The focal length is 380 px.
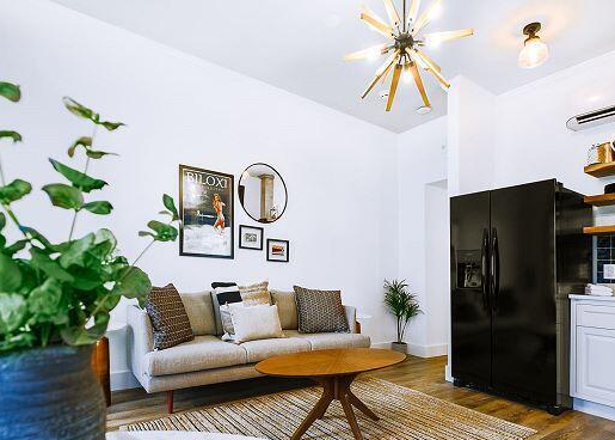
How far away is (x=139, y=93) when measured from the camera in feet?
12.1

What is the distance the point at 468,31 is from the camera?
2.50 meters

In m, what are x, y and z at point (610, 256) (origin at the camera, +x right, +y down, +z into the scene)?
(2.78, 0.34, 3.48)

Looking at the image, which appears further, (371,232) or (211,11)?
(371,232)

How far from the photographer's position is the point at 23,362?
1.46 ft

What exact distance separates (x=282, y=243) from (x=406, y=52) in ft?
8.26

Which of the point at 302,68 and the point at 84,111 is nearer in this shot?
the point at 84,111

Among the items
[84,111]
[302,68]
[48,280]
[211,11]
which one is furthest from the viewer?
[302,68]

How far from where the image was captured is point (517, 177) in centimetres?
426

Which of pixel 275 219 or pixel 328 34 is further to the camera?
pixel 275 219

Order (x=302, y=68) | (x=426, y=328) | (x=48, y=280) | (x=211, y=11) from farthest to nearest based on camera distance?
1. (x=426, y=328)
2. (x=302, y=68)
3. (x=211, y=11)
4. (x=48, y=280)

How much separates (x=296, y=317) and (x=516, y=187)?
2.50m

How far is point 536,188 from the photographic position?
324 centimetres

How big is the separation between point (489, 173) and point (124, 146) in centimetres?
386

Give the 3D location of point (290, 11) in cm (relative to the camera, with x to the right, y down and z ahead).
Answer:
(-14, -172, 323)

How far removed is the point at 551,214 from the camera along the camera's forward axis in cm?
313

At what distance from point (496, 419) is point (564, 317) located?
3.44ft

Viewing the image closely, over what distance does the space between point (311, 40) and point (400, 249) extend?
3.20 meters

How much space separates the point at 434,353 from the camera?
5.13 meters

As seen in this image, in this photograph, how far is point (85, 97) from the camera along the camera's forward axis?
339cm

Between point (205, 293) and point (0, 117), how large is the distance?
2.19 m

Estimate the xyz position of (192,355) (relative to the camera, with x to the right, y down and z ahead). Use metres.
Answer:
(-0.88, 1.04, 2.86)

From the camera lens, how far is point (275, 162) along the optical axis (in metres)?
4.57
